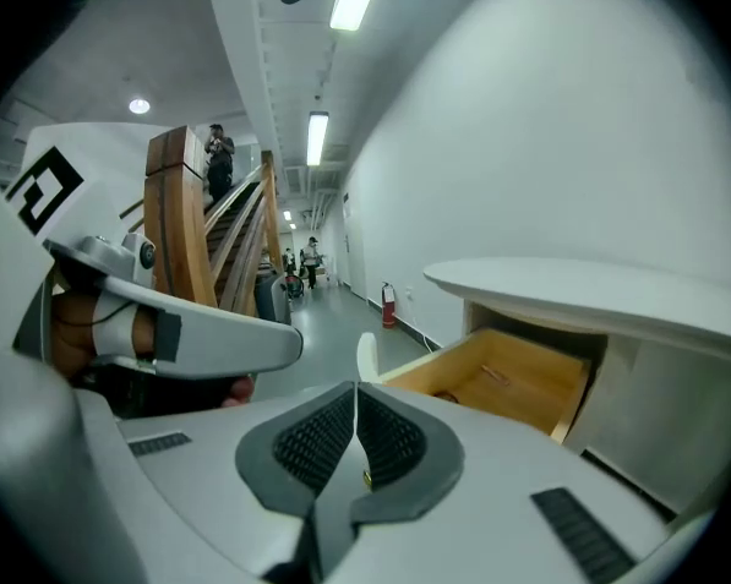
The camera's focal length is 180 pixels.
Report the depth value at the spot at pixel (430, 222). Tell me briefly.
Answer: The distance between the lens and the spot at pixel (430, 222) is 3.9 ft.
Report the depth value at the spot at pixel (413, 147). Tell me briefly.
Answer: The distance between the lens and the spot at pixel (413, 147) is 3.8 ft.
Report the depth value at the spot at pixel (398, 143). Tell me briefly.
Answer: The distance between the lens and the spot at pixel (398, 143) is 4.4 ft.
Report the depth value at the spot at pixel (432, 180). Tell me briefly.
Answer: The distance between the lens and the spot at pixel (432, 180) is 3.5 ft.
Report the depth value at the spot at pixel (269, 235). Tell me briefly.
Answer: The distance between the lens and the spot at pixel (269, 235) is 7.5 ft.
